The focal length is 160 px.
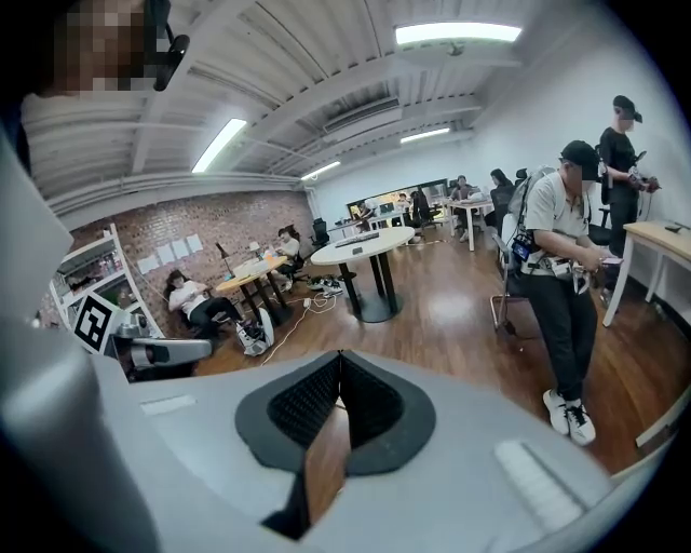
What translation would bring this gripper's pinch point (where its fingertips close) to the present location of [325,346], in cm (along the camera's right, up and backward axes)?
(-15.5, -60.8, -127.4)

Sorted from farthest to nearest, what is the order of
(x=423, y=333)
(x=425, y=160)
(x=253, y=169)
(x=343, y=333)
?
(x=425, y=160) → (x=253, y=169) → (x=343, y=333) → (x=423, y=333)

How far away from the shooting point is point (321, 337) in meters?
1.51

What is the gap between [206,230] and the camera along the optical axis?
2.46 m

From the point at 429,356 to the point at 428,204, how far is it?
4.75 meters

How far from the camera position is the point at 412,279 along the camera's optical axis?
2.04m

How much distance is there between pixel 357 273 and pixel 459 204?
209.8 centimetres

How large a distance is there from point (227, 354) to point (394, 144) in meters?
6.02

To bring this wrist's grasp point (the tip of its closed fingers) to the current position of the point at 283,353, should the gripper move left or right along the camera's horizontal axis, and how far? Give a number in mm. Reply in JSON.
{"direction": "left", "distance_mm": 570}

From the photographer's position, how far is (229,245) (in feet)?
9.54

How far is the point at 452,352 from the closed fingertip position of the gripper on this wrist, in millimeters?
1196

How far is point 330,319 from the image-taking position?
175.8cm

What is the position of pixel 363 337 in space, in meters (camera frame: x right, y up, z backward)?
(0.172, -0.564, -1.349)

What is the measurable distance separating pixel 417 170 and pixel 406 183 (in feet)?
1.76

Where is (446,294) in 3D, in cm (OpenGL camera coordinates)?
(106.4, -22.4, -150.7)

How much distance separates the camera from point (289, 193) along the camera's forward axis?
507.7cm

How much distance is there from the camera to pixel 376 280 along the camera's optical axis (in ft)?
6.10

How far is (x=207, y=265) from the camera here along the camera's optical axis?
2.44 metres

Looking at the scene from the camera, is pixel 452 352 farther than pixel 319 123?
No

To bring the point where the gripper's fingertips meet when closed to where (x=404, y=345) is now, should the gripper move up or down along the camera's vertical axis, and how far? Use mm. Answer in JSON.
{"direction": "down", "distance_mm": 497}

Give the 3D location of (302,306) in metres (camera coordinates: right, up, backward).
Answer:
(-0.584, -0.481, -2.265)

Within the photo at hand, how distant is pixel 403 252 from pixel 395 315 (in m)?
2.00

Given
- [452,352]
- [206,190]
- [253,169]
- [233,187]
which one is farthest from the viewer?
[253,169]

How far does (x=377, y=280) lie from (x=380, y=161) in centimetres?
461.8

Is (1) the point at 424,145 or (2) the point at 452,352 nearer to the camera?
(2) the point at 452,352

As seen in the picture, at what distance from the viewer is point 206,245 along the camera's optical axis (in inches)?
96.34

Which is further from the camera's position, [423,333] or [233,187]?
[233,187]
